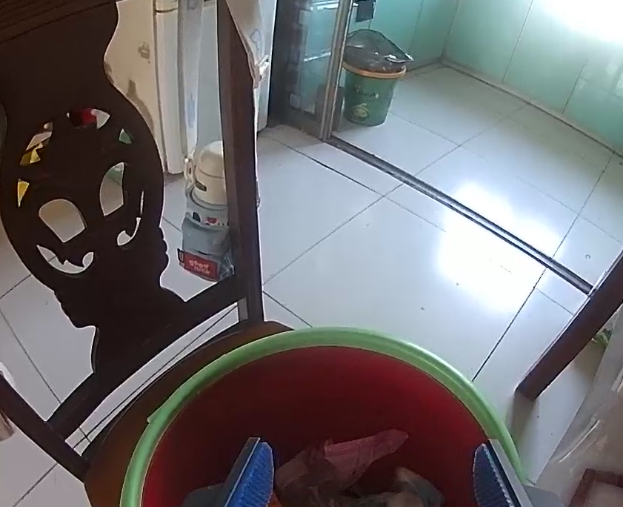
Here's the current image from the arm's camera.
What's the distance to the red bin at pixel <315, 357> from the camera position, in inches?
Around 12.3 in.

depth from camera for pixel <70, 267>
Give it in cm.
40.3 cm from the camera.

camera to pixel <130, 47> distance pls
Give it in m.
I'd say 1.293 m.

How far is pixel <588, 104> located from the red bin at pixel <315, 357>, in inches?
About 102.4 in.

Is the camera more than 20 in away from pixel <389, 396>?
No

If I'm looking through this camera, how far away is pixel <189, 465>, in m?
It's 0.284 m away.

